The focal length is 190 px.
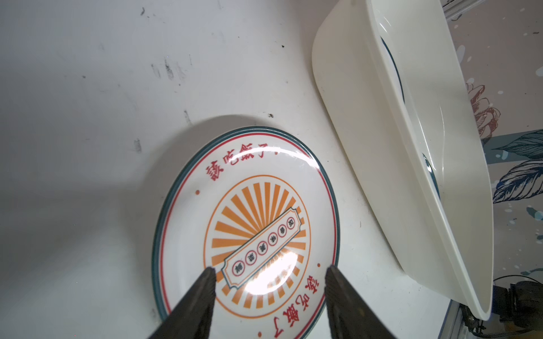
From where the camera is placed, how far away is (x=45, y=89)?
4.22 inches

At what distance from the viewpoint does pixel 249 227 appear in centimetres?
16.9

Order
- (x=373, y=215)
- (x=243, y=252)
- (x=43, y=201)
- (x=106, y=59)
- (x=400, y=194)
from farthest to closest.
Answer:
(x=373, y=215)
(x=400, y=194)
(x=243, y=252)
(x=106, y=59)
(x=43, y=201)

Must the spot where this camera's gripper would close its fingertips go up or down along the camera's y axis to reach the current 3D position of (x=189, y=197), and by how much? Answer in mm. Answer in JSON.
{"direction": "up", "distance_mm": 29}

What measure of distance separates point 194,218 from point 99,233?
0.054 meters

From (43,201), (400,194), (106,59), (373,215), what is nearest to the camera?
(43,201)

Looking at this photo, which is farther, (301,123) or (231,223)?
(301,123)

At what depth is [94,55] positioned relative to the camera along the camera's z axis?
12.2 cm

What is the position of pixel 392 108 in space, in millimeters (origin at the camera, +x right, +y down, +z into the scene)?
(112, -49, 175)

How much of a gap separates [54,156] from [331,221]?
0.228 m

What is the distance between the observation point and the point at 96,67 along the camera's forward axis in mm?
122

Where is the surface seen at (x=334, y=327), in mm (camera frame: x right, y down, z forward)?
(28, 66, 83)

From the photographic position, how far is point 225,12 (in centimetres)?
18.4

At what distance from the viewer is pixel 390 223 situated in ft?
0.854

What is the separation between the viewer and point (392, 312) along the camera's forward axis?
0.288 m

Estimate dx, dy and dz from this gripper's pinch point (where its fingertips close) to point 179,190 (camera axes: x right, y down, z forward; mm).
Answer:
(-60, -35, 34)

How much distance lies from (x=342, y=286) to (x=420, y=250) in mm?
239

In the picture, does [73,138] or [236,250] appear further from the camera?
[236,250]

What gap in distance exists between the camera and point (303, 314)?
0.181m

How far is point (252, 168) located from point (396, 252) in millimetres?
267

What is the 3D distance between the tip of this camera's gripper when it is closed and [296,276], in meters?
0.113

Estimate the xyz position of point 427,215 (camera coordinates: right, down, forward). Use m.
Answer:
(0.170, 0.050, 0.205)

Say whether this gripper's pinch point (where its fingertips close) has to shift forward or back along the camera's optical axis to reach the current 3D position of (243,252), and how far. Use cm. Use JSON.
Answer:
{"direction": "forward", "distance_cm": 7.0}

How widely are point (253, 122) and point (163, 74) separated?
82 mm

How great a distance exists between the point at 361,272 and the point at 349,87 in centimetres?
22.2

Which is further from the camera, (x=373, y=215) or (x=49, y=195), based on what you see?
(x=373, y=215)

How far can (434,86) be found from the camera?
39.0 centimetres
